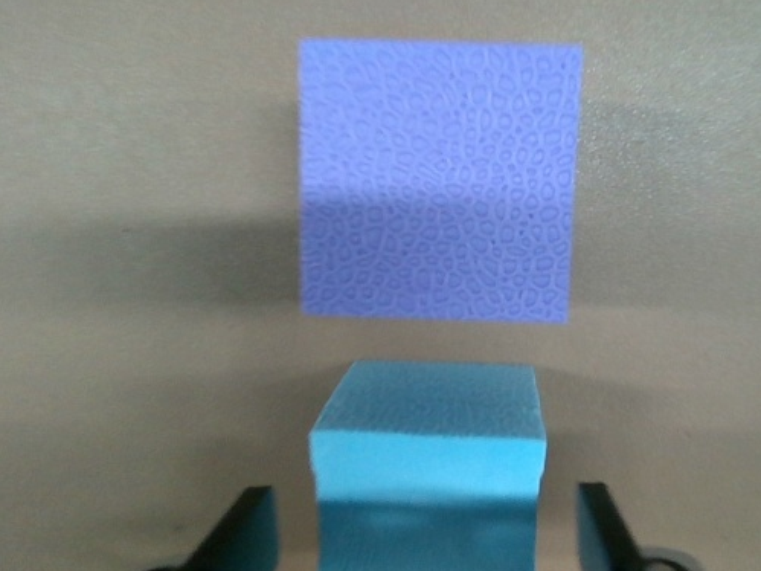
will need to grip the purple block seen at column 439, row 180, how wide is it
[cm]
5.5 cm.

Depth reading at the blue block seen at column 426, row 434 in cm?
13.5 cm.

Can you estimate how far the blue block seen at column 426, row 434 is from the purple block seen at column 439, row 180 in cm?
5.7 cm.

